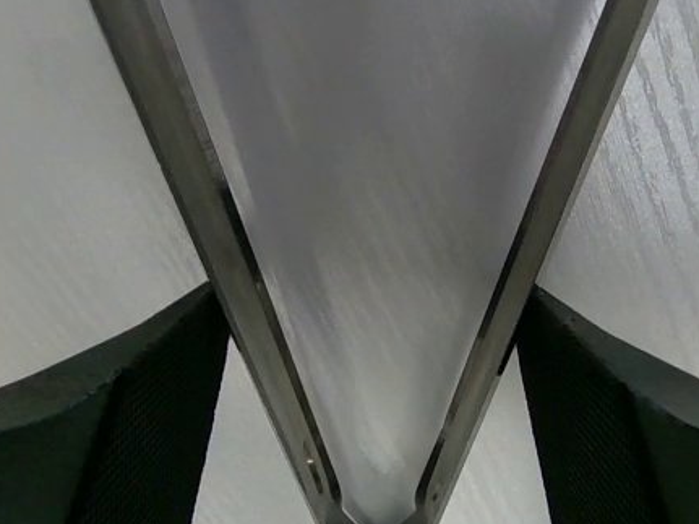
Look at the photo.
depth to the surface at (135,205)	154 millimeters
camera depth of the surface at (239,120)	139 millimeters
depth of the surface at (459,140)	135 millimeters
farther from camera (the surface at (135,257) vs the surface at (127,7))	the surface at (135,257)
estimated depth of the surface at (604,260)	144 millimeters
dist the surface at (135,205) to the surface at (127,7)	46 millimeters
